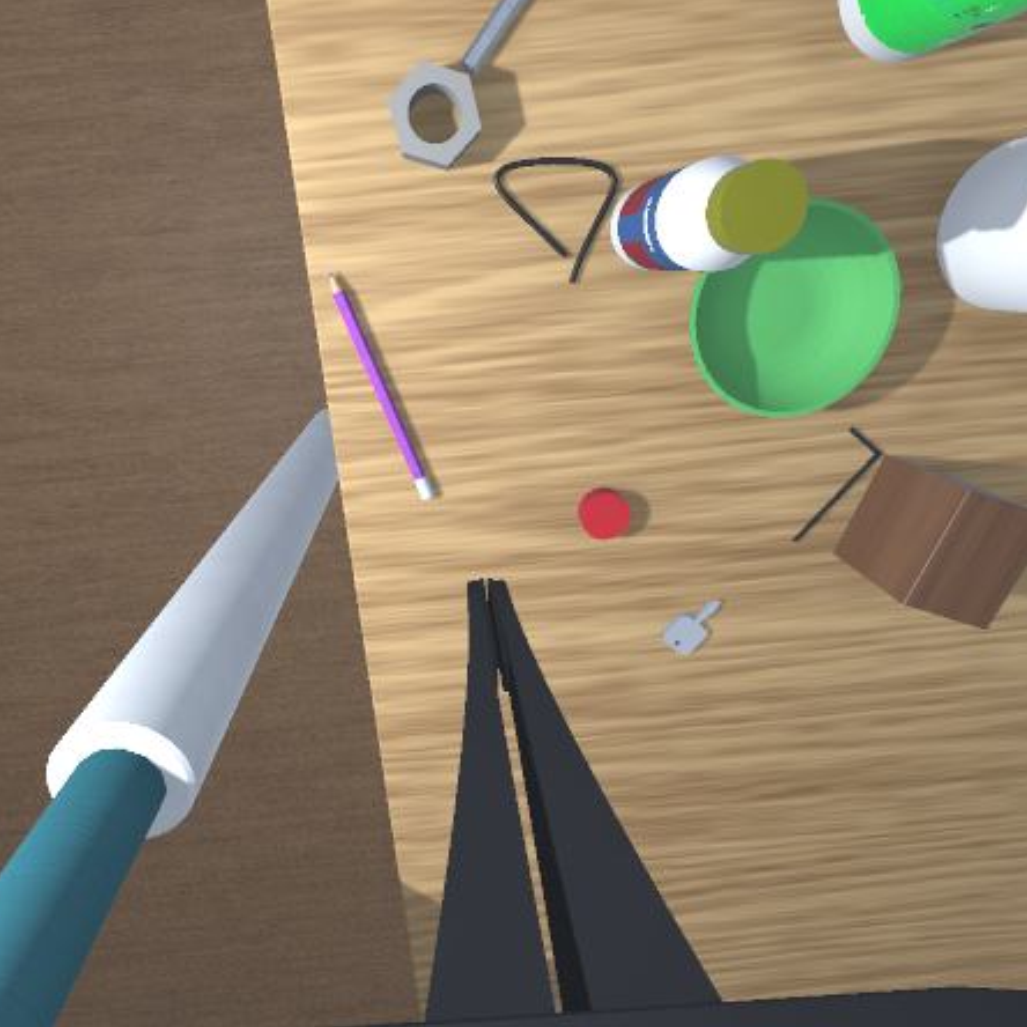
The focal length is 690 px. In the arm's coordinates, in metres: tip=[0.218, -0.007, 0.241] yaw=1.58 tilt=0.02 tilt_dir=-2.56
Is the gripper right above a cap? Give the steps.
Cap: pixel (604, 514)
Going straight down, the gripper lands at: (454, 392)
Gap right in the image ≈ 0.082 m
Gap up in the image ≈ -0.071 m
Image right, in the arm's axes = (cos(yaw), sin(yaw)) = (cos(1.58), sin(1.58)) = (-0.009, 1.000)
Image up, in the arm's axes = (-sin(yaw), cos(yaw)) = (-1.000, -0.009)
Move = gap right · image right + gap up · image up = 0.082 · (-0.009, 1.000) + (-0.071) · (-1.000, -0.009) = (0.070, 0.083) m
Target = tip + move = (0.218, -0.007) + (0.070, 0.083) = (0.288, 0.076) m
Distance to move = √(0.070² + 0.083²) = 0.109 m
Lined up (within 0.02 m)? 0.109 ≥ 0.02, so no
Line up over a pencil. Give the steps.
Pencil: pixel (380, 387)
Going straight down, the gripper lands at: (454, 392)
Gap right in the image ≈ -0.040 m
Gap up in the image ≈ 0.004 m
Image right, in the arm's axes = (cos(yaw), sin(yaw)) = (cos(1.58), sin(1.58)) = (-0.009, 1.000)
Image up, in the arm's axes = (-sin(yaw), cos(yaw)) = (-1.000, -0.009)
Move = gap right · image right + gap up · image up = -0.040 · (-0.009, 1.000) + 0.004 · (-1.000, -0.009) = (-0.004, -0.040) m
Target = tip + move = (0.218, -0.007) + (-0.004, -0.040) = (0.214, -0.047) m
Distance to move = √((-0.004)² + (-0.040)²) = 0.040 m
Lined up before the move (within 0.02 m)? 0.040 ≥ 0.02, so no
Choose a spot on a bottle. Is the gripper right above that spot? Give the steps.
Bottle: pixel (711, 213)
Going straight down, the gripper lands at: (454, 392)
Gap right in the image ≈ 0.088 m
Gap up in the image ≈ 0.080 m
Image right, in the arm's axes = (cos(yaw), sin(yaw)) = (cos(1.58), sin(1.58)) = (-0.009, 1.000)
Image up, in the arm's axes = (-sin(yaw), cos(yaw)) = (-1.000, -0.009)
Move = gap right · image right + gap up · image up = 0.088 · (-0.009, 1.000) + 0.080 · (-1.000, -0.009) = (-0.081, 0.087) m
Target = tip + move = (0.218, -0.007) + (-0.081, 0.087) = (0.137, 0.080) m
Distance to move = √((-0.081)² + 0.087²) = 0.119 m
Lined up (within 0.02 m)? 0.119 ≥ 0.02, so no
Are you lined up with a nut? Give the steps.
Nut: pixel (449, 89)
Going straight down, the gripper lands at: (454, 392)
Gap right in the image ≈ 0.000 m
Gap up in the image ≈ 0.141 m
Image right, in the arm's axes = (cos(yaw), sin(yaw)) = (cos(1.58), sin(1.58)) = (-0.009, 1.000)
Image up, in the arm's axes = (-sin(yaw), cos(yaw)) = (-1.000, -0.009)
Move = gap right · image right + gap up · image up = 0.000 · (-0.009, 1.000) + 0.141 · (-1.000, -0.009) = (-0.141, -0.001) m
Target = tip + move = (0.218, -0.007) + (-0.141, -0.001) = (0.077, -0.008) m
Distance to move = √((-0.141)² + (-0.001)²) = 0.141 m
Lined up (within 0.02 m)? 0.141 ≥ 0.02, so no
